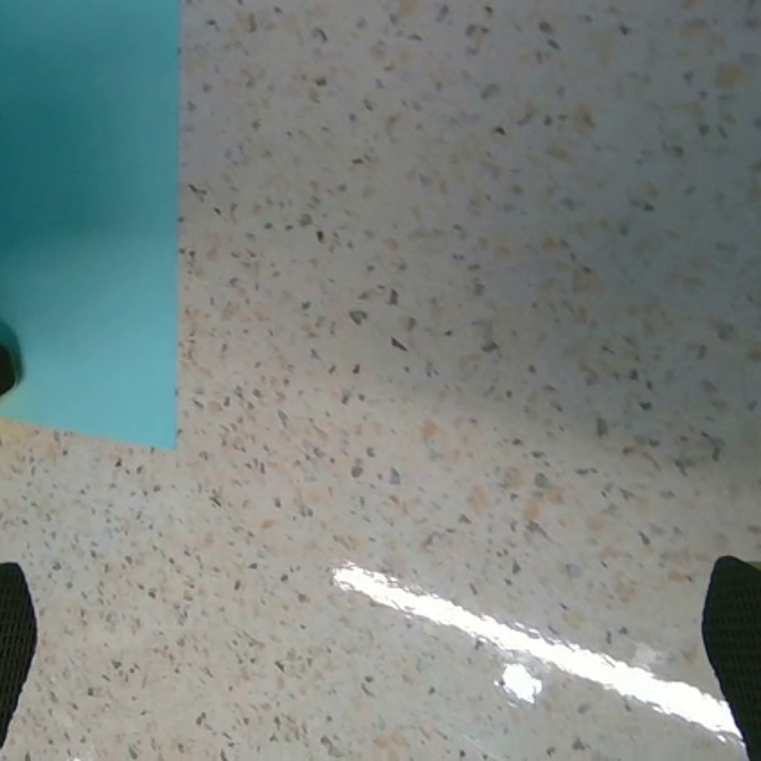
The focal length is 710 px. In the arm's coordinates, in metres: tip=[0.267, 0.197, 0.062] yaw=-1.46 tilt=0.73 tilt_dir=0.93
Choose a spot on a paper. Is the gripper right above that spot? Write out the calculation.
Paper: pixel (22, 15)
Going straight down, the gripper lands at: (519, 513)
Offset right in the picture ≈ -0.164 m
Offset up in the picture ≈ 0.142 m
Picture right, in the arm's axes = (cos(yaw), sin(yaw)) = (cos(-1.46), sin(-1.46)) = (0.111, -0.994)
Picture up, in the arm's axes = (-sin(yaw), cos(yaw)) = (0.994, 0.111)
Move = offset right · picture right + offset up · picture up = -0.164 · (0.111, -0.994) + 0.142 · (0.994, 0.111) = (0.123, 0.179) m
Target = tip + move = (0.267, 0.197) + (0.123, 0.179) = (0.390, 0.376) m
Distance to move = √(0.123² + 0.179²) = 0.217 m
Lined up (within 0.02 m)? 0.217 ≥ 0.02, so no
